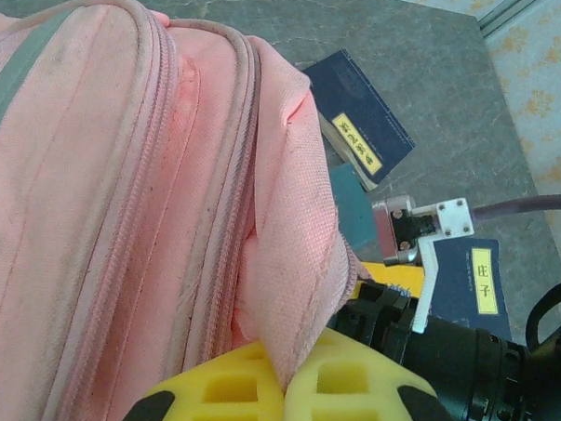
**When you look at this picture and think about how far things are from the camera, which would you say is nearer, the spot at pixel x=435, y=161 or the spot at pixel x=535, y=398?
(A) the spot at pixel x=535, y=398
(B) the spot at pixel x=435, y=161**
A

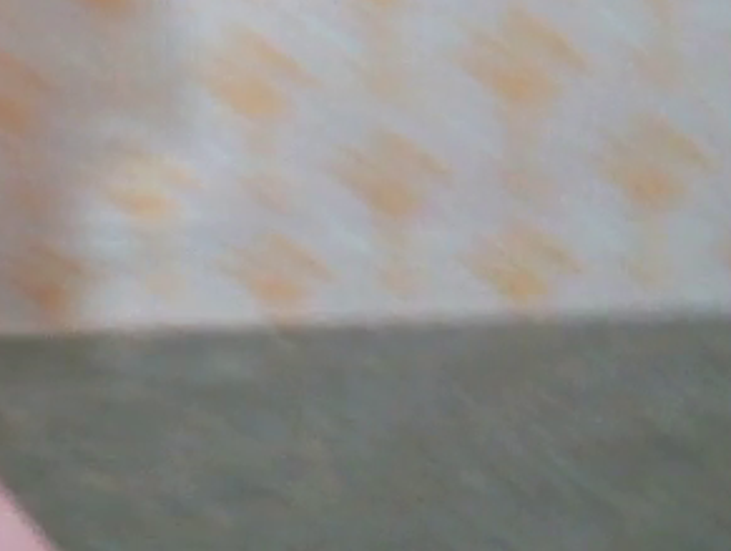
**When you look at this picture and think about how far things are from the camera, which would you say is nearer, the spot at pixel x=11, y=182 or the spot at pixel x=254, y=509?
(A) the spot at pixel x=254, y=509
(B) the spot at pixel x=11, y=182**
A

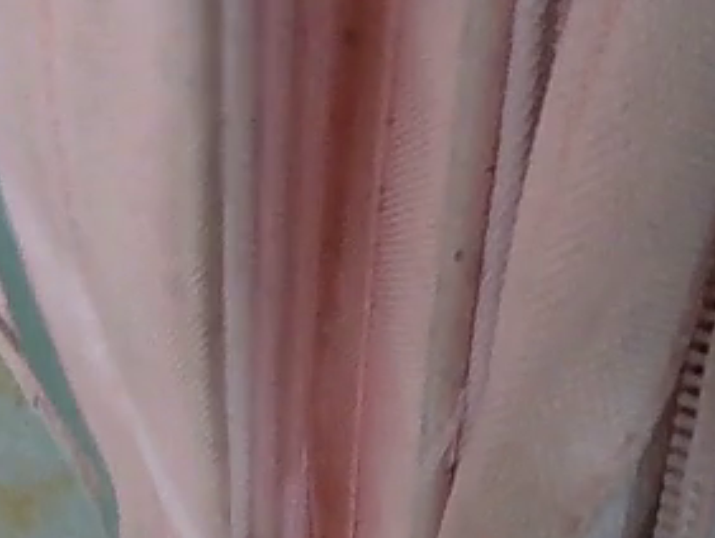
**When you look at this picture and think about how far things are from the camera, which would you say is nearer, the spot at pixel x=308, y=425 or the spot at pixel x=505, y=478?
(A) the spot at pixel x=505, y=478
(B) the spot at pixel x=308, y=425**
A

